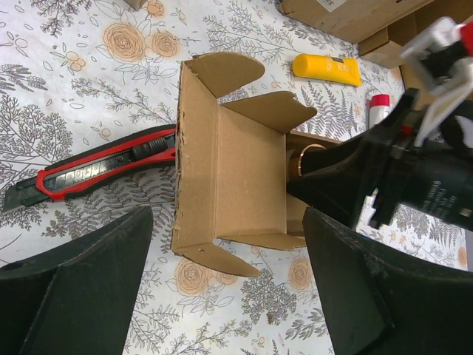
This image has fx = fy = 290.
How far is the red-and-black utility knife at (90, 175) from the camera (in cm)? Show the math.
Real size ≈ 3.1 cm
Edge pixels: (83, 153), (96, 189)
Apparent size = √((96 - 83)² + (189 - 153)²) = 38 px
Depth = focal length · real size / apparent size = 290 · 3.1 / 38 = 23.7 cm
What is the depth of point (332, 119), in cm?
42.8
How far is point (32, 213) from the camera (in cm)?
22.6
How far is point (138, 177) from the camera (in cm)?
27.2
